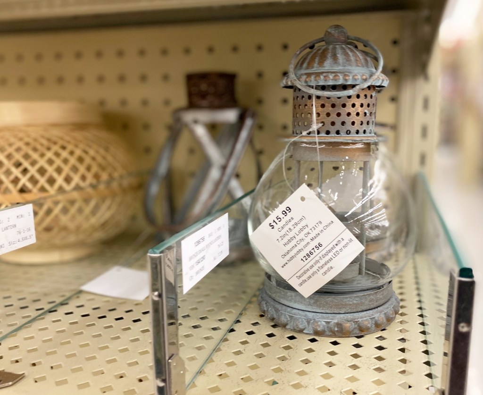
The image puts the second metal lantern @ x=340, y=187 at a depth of 402 mm.
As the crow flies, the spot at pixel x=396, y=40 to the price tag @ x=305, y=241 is 228 mm.
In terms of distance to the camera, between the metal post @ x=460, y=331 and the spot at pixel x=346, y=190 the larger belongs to the spot at pixel x=346, y=190.
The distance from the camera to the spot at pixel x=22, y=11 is 470 mm.
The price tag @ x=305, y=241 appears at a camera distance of 379 mm.
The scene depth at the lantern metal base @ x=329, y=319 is 392 mm.
